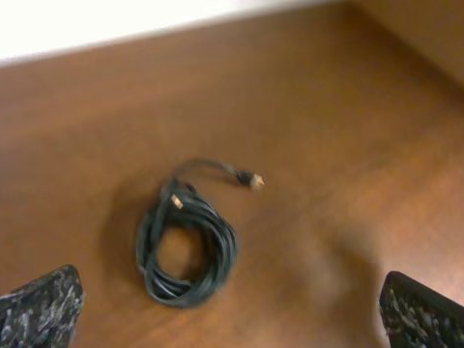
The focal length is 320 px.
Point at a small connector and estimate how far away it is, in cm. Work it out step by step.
Location: (250, 179)
Endpoints: (237, 174), (263, 185)
Span in the image = √((263 − 237)² + (185 − 174)²) = 28 px
Actual span ≈ 3.8 cm
Depth = focal length × actual span / span in the image = 320 × 3.8 / 28 = 43.4 cm
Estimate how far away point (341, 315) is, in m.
0.36
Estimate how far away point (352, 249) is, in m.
0.41
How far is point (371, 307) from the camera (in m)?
0.37
